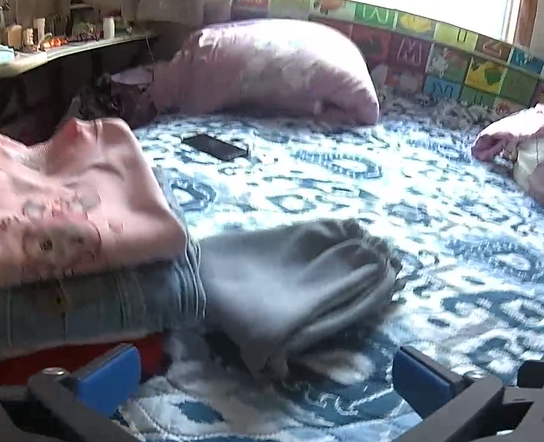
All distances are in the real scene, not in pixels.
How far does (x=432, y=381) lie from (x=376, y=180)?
0.76 metres

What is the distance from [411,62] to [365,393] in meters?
1.51

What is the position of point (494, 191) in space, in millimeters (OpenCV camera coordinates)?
(563, -87, 891)

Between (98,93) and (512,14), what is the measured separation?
1795 mm

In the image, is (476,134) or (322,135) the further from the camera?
(476,134)

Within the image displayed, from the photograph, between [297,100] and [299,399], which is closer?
[299,399]

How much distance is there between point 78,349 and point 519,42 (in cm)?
184.5

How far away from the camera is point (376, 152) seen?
989 mm

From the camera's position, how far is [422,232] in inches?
25.74

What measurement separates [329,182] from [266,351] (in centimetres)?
52.2

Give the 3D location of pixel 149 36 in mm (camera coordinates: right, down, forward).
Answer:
(-507, -787, 1493)

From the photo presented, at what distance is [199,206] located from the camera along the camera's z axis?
64.9 cm

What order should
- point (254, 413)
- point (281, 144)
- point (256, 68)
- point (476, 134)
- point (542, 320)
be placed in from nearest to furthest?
1. point (254, 413)
2. point (542, 320)
3. point (281, 144)
4. point (256, 68)
5. point (476, 134)

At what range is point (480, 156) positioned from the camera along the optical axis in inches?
43.86

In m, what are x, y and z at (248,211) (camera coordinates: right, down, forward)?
(-0.039, -0.016, 0.651)

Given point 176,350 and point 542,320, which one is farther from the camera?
point 542,320

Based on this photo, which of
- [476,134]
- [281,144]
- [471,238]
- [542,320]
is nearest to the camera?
[542,320]

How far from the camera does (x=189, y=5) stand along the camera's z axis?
1455 millimetres

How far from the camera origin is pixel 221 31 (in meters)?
1.20

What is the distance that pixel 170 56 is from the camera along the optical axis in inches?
62.58

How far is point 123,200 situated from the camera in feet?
1.01

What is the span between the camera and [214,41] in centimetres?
115.2

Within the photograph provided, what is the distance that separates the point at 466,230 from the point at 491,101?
1149 mm
